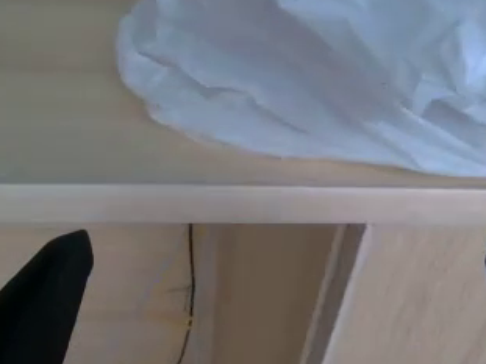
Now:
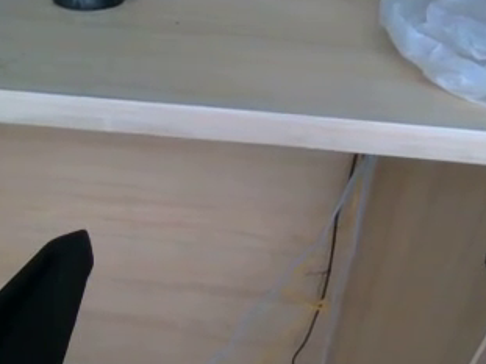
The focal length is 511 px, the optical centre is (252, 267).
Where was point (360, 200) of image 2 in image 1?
hidden
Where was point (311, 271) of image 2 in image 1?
[175, 286]
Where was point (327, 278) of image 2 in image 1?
[193, 292]
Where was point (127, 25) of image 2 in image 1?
out of view
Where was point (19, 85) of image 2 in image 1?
out of view
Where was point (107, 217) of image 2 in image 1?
out of view
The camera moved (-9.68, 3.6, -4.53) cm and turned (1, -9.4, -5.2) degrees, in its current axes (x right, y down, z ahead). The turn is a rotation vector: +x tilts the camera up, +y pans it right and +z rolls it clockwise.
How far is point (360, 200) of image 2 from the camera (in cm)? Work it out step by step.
Match in image 1: hidden, so can't triangulate
Estimated depth ≈ 80.0 cm
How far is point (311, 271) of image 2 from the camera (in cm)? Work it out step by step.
Match in image 1: (175, 286)
Lens distortion: small
With the camera's turn undone = (175, 286) rotated by (-1, 9.4, 5.2) degrees = (257, 291)
Disparity in x = 257 - 311 = -54 px
Pixels from centre = 257 - 252 = 5 px
Depth = (focal length × move right - pixels from centre × move ahead) / disparity = (511 × (-9.68) - 5 × (-4.53)) / (-54) = (-4946.48 - (-22.65)) / (-54) = -4923.83 / (-54) = 91.2 cm
